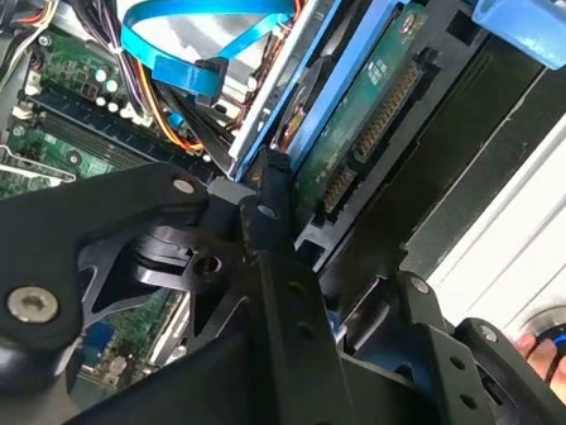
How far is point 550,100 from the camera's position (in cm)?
18.8

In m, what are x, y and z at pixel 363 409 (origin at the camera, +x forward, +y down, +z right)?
(0.079, 0.032, 0.013)

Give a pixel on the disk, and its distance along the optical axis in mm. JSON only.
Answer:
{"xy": [375, 94], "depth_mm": 121}

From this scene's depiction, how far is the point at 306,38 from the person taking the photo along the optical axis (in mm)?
208

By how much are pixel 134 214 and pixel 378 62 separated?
0.238 feet

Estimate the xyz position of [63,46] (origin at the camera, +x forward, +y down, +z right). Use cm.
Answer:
(34.2, -11.3, -14.9)

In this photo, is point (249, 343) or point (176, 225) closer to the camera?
point (249, 343)

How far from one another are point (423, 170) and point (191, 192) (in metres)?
0.055

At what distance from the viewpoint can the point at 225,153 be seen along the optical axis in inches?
11.79

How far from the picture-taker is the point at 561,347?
419 millimetres

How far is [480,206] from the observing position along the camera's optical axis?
20.9 cm

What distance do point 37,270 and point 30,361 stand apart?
0.015 meters

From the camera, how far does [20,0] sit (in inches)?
11.46

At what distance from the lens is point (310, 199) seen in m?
0.133

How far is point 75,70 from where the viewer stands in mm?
348

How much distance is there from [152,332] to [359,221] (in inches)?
14.28

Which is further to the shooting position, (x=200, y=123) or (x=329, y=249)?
(x=200, y=123)

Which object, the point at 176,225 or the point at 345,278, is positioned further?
the point at 345,278
